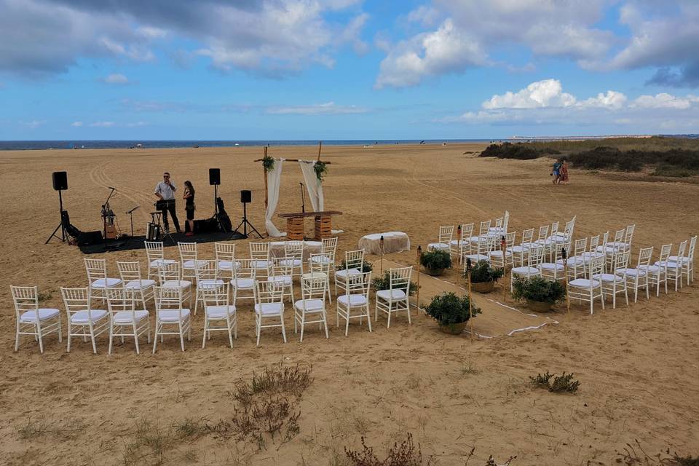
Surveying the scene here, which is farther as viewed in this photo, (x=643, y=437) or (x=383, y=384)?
(x=383, y=384)

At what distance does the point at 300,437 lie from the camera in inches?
161

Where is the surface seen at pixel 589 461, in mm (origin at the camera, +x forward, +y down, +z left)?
(3709, 1757, -1841)

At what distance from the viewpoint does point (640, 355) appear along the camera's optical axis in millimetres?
6230

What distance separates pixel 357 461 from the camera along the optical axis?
11.9 feet

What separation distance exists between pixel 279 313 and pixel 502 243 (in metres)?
3.99

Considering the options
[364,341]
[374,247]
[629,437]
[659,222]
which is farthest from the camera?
[659,222]

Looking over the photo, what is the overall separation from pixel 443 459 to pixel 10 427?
3957mm

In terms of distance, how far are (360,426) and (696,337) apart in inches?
218

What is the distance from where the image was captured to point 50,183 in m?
27.7

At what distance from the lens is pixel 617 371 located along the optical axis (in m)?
5.69

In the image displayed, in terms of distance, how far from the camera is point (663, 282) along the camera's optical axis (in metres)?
9.64

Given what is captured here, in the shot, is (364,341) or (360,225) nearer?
(364,341)

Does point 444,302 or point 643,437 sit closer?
point 643,437

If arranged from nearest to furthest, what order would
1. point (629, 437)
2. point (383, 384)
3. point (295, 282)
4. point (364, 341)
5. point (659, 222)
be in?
point (629, 437)
point (383, 384)
point (364, 341)
point (295, 282)
point (659, 222)

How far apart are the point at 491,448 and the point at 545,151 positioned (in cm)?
4507

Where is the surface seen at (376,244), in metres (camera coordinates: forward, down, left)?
(11.83, 0.28, -0.67)

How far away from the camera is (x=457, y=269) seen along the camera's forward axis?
1074 cm

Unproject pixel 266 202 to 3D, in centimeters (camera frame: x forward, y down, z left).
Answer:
(1367, -85, 234)

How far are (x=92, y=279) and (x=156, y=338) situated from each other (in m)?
4.03

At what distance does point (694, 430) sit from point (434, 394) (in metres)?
2.30

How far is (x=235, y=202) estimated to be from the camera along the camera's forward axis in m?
20.6

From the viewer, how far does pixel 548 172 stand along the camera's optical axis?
33.0m
